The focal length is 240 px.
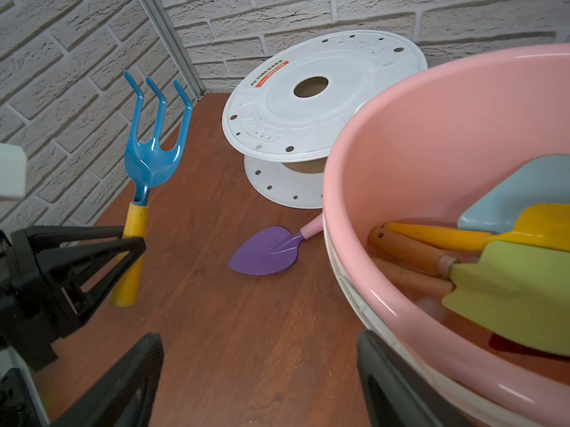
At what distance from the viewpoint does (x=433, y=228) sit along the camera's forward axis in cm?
26.2

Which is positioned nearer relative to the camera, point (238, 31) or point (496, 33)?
point (496, 33)

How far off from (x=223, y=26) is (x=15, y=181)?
1.935 feet

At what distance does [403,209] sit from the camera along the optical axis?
0.295 m

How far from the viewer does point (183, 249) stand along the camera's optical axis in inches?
15.88

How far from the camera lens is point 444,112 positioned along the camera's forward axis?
0.722 feet

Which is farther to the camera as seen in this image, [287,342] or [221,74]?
[221,74]

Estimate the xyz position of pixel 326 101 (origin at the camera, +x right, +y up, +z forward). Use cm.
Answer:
(5.8, 15.1, 35.2)

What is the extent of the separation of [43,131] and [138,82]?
25.6 cm

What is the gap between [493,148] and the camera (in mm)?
232

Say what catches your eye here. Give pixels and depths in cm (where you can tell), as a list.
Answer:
- green spade [529, 295]: 18.3 cm
- pale-blue trowel [537, 188]: 22.1 cm
- purple trowel [263, 251]: 35.3 cm
- yellow scoop [566, 225]
- pink bucket [410, 148]: 23.7 cm

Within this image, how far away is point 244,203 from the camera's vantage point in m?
0.423

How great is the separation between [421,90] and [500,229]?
138 mm

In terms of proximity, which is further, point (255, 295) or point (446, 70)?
point (255, 295)

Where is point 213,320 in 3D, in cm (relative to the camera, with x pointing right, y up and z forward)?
(-10.0, -13.9, 32.5)

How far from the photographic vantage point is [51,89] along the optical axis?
46.7cm

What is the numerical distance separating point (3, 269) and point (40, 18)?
1.874 ft

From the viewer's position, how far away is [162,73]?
0.672 metres
